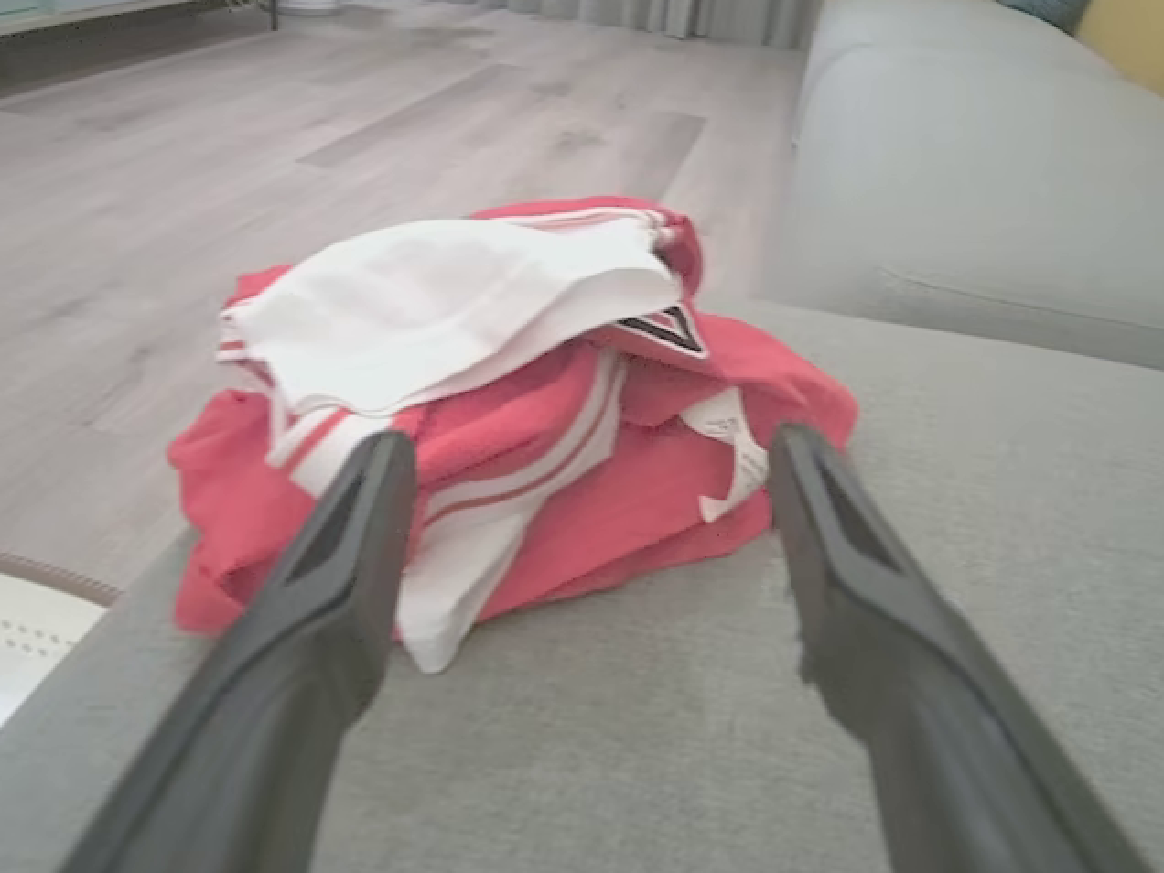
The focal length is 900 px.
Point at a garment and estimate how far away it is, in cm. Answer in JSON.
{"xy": [500, 332], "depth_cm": 25.8}
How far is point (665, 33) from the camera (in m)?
3.689
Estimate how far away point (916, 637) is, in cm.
7.3
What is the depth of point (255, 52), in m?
2.632
